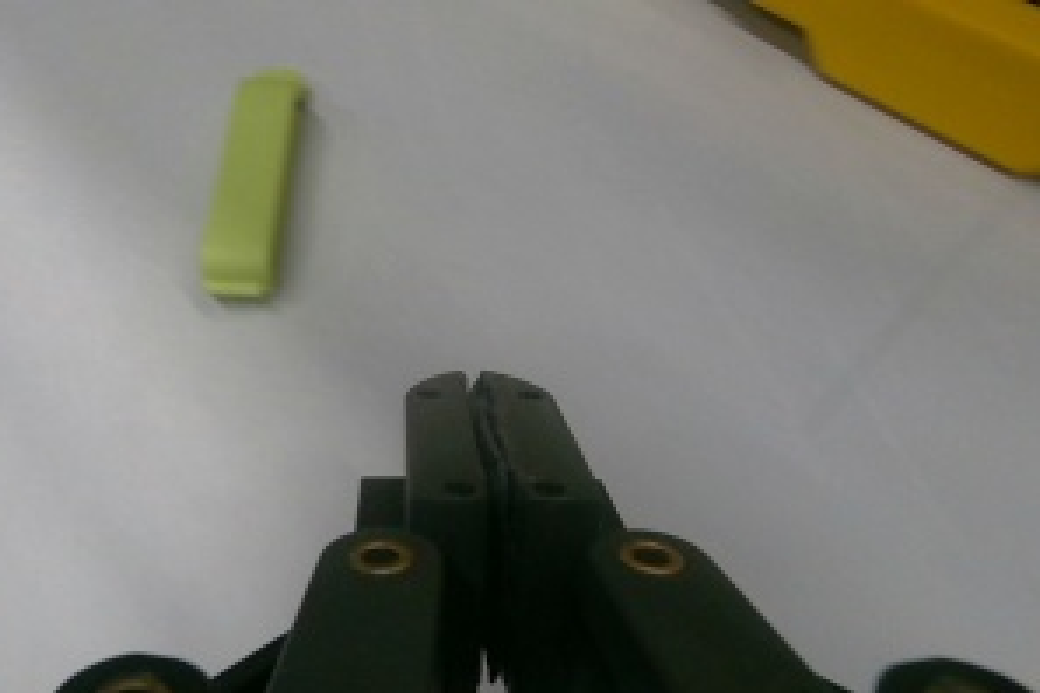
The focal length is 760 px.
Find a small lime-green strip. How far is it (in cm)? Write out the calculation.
Pixel: (250, 201)
Edges: (219, 178), (288, 189)
Size in pixels = sqrt((288 - 219)^2 + (189 - 178)^2) = 70 px
True size ≈ 1.4 cm
Depth = focal length * true size / size in pixels = 760 * 1.4 / 70 = 15.2 cm
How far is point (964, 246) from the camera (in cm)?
15.9
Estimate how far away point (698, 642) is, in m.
0.061
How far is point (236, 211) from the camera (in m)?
0.149
